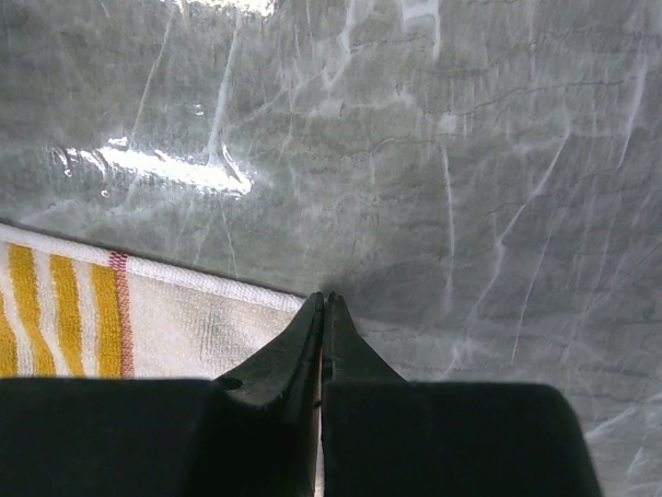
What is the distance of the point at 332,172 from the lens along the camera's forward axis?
0.13 meters

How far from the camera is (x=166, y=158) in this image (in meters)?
0.14

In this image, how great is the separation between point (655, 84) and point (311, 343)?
0.11m

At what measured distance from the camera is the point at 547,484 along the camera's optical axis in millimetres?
28

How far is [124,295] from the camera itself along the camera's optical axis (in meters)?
0.17

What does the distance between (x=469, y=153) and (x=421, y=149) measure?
0.01 meters

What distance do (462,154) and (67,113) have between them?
4.76 inches

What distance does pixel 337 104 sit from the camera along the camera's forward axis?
12.0 centimetres

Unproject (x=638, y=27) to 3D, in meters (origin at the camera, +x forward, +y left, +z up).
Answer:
(0.100, -0.074, 0.053)

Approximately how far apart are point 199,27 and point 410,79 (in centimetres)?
5.9

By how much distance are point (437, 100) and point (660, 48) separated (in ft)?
0.18

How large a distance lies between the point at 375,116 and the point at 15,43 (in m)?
0.11

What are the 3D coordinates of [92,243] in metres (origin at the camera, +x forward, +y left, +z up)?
(0.157, 0.086, 0.002)

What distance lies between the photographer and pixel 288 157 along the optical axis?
0.13m

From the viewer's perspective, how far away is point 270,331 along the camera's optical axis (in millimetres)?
162

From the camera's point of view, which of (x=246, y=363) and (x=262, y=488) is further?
(x=246, y=363)

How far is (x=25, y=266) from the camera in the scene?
0.542 feet

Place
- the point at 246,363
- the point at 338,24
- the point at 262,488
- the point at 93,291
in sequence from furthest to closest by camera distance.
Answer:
the point at 93,291 > the point at 338,24 > the point at 246,363 > the point at 262,488

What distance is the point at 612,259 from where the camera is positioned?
12.8 centimetres

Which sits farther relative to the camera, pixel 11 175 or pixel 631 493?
pixel 631 493

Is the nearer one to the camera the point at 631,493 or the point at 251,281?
the point at 251,281

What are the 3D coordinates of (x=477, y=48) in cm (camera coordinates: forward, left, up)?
(10.8, -3.7, 5.1)

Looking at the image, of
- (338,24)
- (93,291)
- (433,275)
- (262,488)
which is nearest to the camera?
(262,488)
